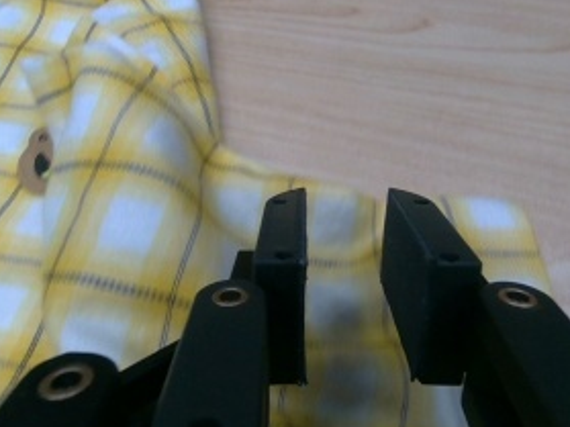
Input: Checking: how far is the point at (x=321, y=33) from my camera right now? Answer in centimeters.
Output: 19.4 centimeters
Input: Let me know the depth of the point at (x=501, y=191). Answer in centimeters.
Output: 15.3 centimeters
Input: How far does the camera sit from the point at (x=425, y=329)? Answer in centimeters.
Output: 7.6 centimeters
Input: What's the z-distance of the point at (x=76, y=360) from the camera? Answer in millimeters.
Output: 62 millimeters
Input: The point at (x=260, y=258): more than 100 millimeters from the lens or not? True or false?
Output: false
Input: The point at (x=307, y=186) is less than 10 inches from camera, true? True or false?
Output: true
